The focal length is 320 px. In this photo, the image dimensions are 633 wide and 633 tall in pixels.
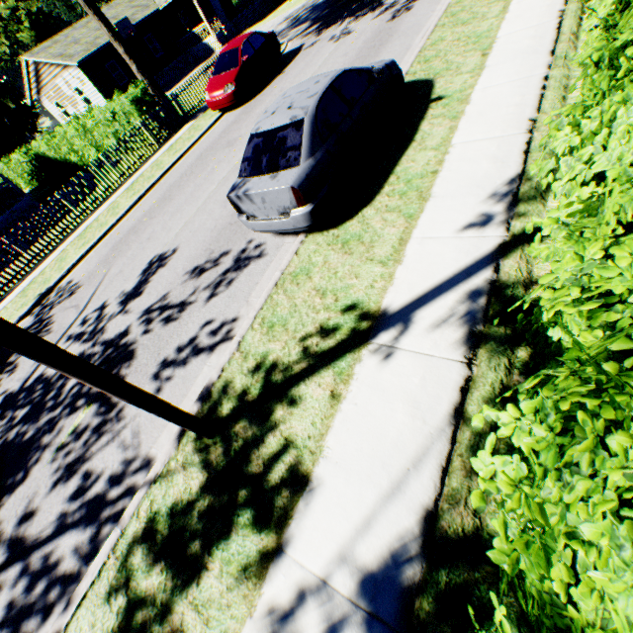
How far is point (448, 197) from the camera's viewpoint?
184 inches

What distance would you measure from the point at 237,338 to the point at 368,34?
13.3 m

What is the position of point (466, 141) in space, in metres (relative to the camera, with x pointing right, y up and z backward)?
(2.50, 2.92, -5.29)

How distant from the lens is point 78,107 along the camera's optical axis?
29.2 m

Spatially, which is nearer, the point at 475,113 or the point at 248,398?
the point at 248,398

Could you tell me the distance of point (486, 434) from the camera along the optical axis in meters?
2.76

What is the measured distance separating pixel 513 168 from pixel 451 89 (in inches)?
130

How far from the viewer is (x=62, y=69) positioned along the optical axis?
85.4ft

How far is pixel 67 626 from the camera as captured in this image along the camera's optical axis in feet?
10.8

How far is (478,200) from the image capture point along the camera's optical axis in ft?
14.4

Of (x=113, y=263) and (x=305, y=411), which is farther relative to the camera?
(x=113, y=263)

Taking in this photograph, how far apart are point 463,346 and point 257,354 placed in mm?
2622

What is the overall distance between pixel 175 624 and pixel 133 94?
19.4 m

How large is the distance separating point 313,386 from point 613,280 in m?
3.01

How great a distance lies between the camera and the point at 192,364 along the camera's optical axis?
507 cm

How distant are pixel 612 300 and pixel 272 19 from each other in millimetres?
35684

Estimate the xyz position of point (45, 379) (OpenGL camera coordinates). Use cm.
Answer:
(-578, -134, -676)

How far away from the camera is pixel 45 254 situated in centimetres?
1238

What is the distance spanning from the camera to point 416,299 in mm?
3861

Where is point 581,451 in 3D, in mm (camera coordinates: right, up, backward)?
(814, -416, -974)

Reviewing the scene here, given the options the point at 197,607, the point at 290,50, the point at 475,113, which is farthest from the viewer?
the point at 290,50

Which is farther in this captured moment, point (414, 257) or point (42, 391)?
point (42, 391)

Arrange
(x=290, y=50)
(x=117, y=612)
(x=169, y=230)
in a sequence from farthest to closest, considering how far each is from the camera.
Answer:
(x=290, y=50) > (x=169, y=230) > (x=117, y=612)
